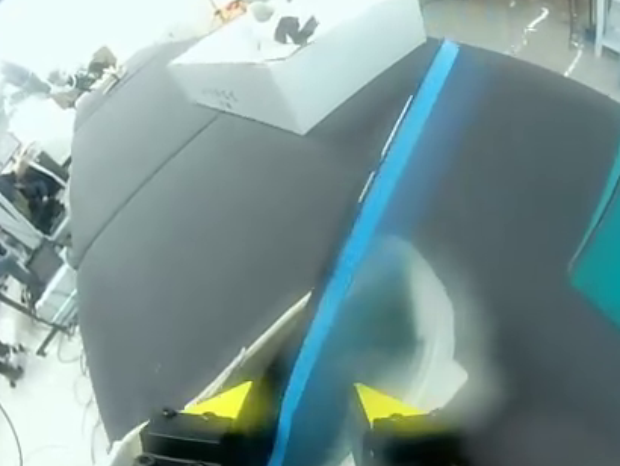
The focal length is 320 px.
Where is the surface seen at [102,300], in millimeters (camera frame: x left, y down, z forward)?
(282, 84, 360)

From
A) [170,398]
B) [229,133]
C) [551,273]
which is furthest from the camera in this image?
[229,133]

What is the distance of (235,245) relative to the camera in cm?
31.4

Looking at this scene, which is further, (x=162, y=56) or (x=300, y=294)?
(x=162, y=56)

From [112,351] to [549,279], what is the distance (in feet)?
1.426

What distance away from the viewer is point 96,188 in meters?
0.588

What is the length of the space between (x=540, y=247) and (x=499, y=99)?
20.1cm

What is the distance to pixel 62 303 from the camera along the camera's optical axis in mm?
1439

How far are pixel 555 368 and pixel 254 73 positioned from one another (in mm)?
399

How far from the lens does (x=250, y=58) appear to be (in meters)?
0.603

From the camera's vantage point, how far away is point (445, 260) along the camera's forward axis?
0.742ft

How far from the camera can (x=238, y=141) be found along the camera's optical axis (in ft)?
1.396

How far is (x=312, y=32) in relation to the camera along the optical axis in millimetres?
464

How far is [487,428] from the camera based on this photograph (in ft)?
0.491

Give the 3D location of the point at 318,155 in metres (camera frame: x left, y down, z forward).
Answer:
(-0.009, -0.086, 0.345)

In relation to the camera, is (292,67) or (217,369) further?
(292,67)

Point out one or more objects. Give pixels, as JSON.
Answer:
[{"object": "insole", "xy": [356, 265]}, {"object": "shoe", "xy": [416, 341]}]

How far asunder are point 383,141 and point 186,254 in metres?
0.244
